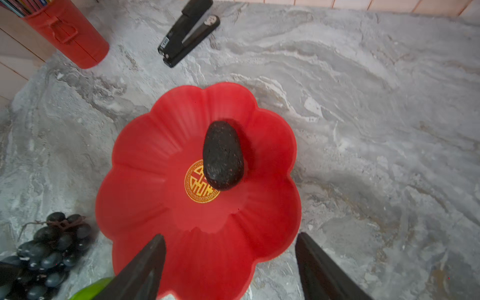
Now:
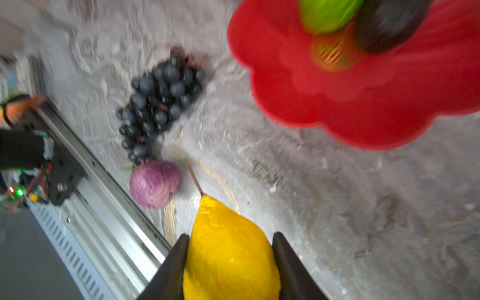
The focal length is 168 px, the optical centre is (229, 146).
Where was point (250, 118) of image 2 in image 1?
hidden
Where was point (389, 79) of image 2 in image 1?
[243, 203]
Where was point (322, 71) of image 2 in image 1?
[193, 203]
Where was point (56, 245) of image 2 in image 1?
out of view
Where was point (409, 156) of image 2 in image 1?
[271, 279]
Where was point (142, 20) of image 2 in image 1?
[45, 171]
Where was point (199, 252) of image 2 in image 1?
moved
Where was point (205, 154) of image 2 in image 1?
out of view
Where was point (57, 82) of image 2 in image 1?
out of view
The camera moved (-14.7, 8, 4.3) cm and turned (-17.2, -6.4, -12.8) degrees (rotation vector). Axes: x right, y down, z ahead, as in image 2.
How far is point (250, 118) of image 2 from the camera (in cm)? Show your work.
Match in image 1: hidden, so can't triangulate
Depth by eye ≈ 22.6 cm
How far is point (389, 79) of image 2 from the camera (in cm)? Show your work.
Match in image 1: (243, 203)
Lens distortion: small
With the camera's turn undone = (243, 203) rotated by (17.2, 6.4, 12.8) degrees = (254, 155)
Disparity in x = 254 - 389 = -135 px
Pixels from centre = 254 - 229 = 25 px
Depth = (focal length × move right - pixels from centre × move ahead) / disparity = (168 × (-14.7) - 25 × 4.3) / (-135) = (-2469.6 - 107.5) / (-135) = -2577.1 / (-135) = 19.1 cm
